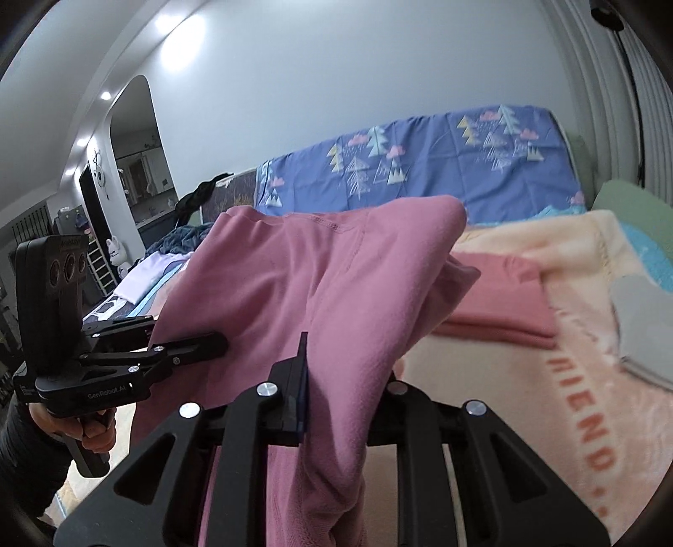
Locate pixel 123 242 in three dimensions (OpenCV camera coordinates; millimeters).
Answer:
(-2694, -347, 2487)

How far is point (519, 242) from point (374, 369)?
537 millimetres

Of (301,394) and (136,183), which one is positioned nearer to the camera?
(301,394)

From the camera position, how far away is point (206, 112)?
53.32 inches

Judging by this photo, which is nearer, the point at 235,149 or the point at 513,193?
the point at 513,193

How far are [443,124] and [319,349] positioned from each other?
3.598ft

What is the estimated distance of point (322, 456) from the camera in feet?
0.232

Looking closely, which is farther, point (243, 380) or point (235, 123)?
point (235, 123)

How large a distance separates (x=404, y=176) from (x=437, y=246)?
96.0cm

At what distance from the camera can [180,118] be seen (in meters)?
1.438

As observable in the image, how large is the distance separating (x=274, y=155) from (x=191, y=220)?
0.748m

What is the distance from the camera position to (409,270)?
8.5 centimetres

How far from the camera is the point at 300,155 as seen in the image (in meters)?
1.155

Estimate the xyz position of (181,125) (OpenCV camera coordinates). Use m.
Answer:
(-1.144, -1.090, 1.462)

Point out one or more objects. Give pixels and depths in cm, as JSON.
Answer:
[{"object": "folded salmon garment", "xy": [500, 298], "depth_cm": 28.5}, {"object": "blue tree-print cover", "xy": [420, 168], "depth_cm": 91.0}]

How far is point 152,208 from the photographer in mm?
3082

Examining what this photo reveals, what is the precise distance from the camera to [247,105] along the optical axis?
4.097ft

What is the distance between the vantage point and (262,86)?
1.167m
